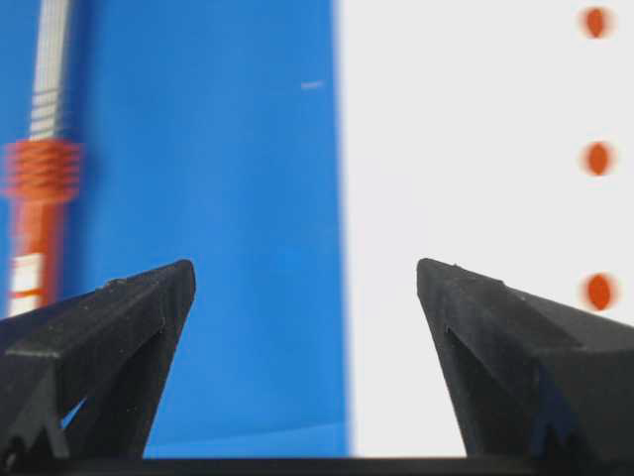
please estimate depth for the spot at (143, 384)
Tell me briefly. 131 millimeters.
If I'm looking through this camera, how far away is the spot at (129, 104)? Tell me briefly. Approximately 291 millimeters.
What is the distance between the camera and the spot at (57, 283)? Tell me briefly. Close to 291 millimeters.
